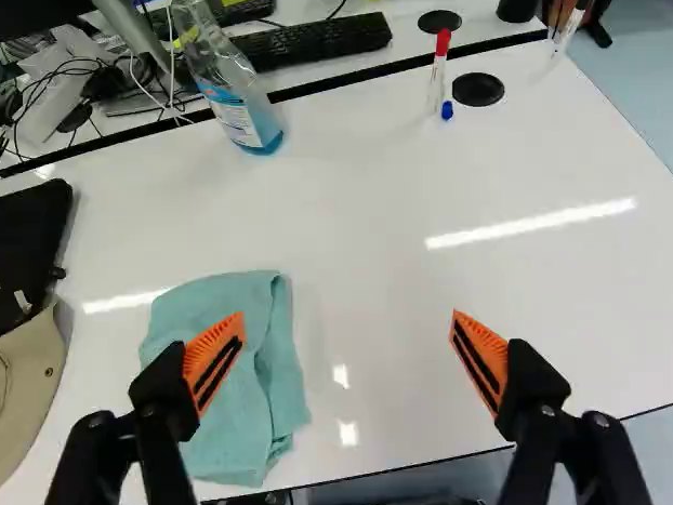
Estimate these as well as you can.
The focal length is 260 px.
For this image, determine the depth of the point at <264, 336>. 30.1 centimeters
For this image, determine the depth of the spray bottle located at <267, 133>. 42.8 centimeters
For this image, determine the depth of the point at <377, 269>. 34.0 centimeters
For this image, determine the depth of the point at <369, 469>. 25.2 centimeters
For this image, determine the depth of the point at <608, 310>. 27.8 centimeters
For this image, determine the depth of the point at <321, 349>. 30.8 centimeters
